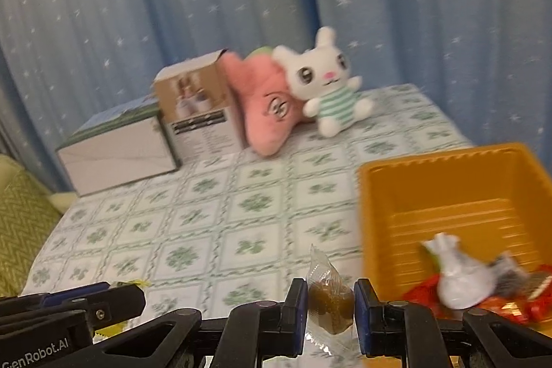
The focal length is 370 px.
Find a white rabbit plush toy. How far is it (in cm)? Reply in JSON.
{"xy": [319, 78], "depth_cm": 61.7}
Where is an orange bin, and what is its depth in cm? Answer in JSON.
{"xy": [492, 196], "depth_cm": 44.5}
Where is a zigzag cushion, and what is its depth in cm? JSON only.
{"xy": [18, 238], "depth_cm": 97.3}
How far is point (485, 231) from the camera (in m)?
0.410
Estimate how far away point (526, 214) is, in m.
0.393
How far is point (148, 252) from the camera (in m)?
0.499
